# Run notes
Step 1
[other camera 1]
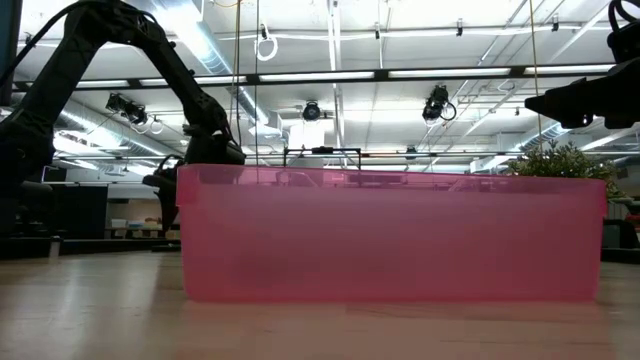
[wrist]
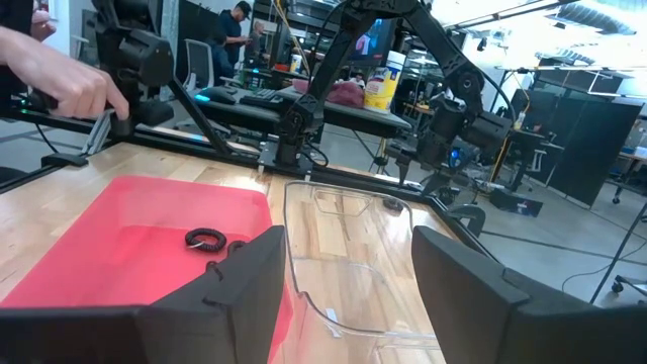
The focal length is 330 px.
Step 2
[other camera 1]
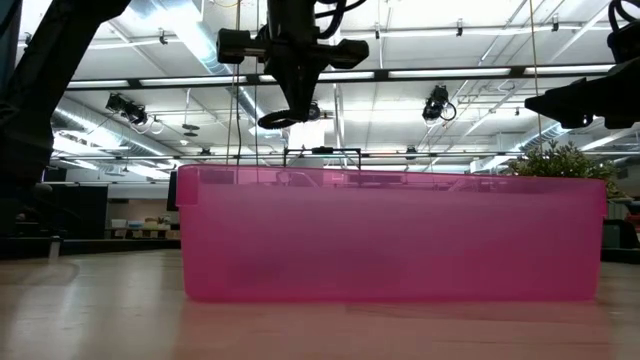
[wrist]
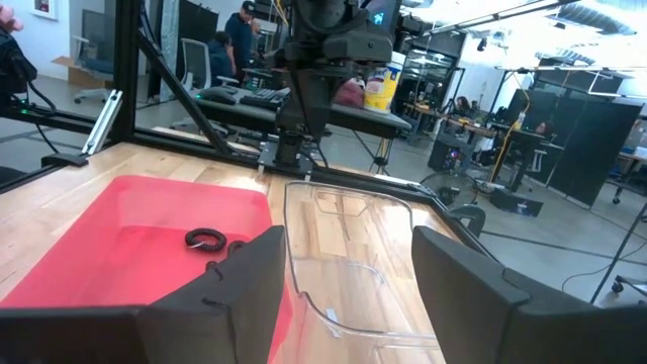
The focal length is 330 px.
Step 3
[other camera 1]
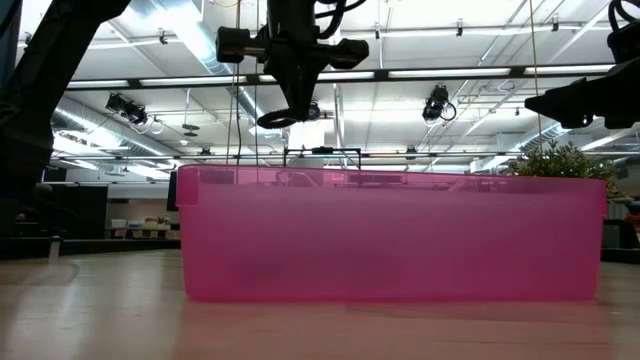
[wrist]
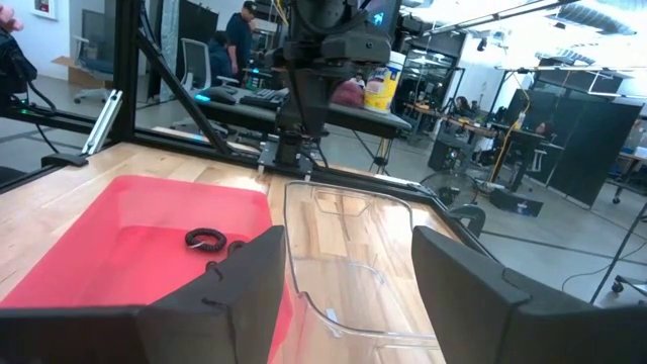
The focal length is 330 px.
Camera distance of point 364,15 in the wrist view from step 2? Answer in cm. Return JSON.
{"value_cm": 33.8}
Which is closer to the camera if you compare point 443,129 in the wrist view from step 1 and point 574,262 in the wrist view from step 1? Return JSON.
{"value": "point 443,129 in the wrist view from step 1"}
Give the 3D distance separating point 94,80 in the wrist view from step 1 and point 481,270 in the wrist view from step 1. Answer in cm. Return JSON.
{"value_cm": 50.0}
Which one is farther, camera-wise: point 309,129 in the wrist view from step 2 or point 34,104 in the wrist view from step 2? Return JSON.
{"value": "point 34,104 in the wrist view from step 2"}
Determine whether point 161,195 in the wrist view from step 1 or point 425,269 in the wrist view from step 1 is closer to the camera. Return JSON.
{"value": "point 425,269 in the wrist view from step 1"}
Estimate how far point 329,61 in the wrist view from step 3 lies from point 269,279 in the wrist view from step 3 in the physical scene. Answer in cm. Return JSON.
{"value_cm": 28.2}
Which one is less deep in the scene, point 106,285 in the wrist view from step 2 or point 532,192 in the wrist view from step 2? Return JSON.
{"value": "point 106,285 in the wrist view from step 2"}
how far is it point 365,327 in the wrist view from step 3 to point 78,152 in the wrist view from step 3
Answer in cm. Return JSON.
{"value_cm": 63.1}
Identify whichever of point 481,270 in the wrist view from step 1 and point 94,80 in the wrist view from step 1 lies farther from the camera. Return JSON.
{"value": "point 94,80 in the wrist view from step 1"}
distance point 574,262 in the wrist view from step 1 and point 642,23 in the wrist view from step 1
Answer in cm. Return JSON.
{"value_cm": 336.2}
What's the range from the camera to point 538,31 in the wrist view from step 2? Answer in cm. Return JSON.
{"value_cm": 454.9}
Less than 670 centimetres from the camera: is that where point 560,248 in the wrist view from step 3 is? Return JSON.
{"value": true}
